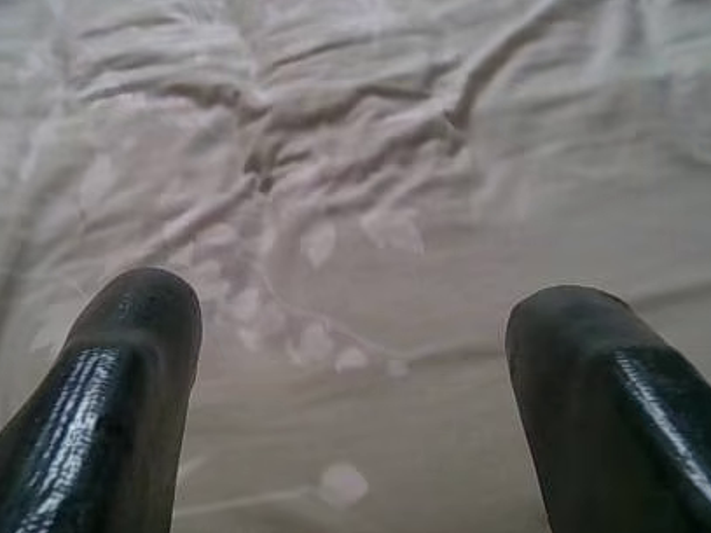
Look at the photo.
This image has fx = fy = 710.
<question>What's the distance to pixel (500,208) from the camera position?</question>
<answer>Somewhere near 16.5 inches.</answer>
<question>Where along the depth axis is pixel (503,158), counting from the camera?</question>
<answer>Pixel (503,158) sits about 17.5 inches away.</answer>
<question>Looking at this photo, what's the depth of pixel (238,117)?</question>
<answer>Looks like 18.9 inches.</answer>
<question>Let me know the depth of pixel (367,149).</question>
<answer>Approximately 18.0 inches.</answer>
<question>how far is pixel (268,212) from pixel (607,49) in real life</question>
<answer>Approximately 10.2 inches.</answer>
<question>What is the depth value of pixel (268,212)?</question>
<answer>17.0 inches, roughly.</answer>
<question>the camera and pixel (345,126) more than 40 inches apart?</question>
<answer>no</answer>
<question>Along the viewing direction, how far away is pixel (607,49)?</question>
<answer>Roughly 19.5 inches.</answer>
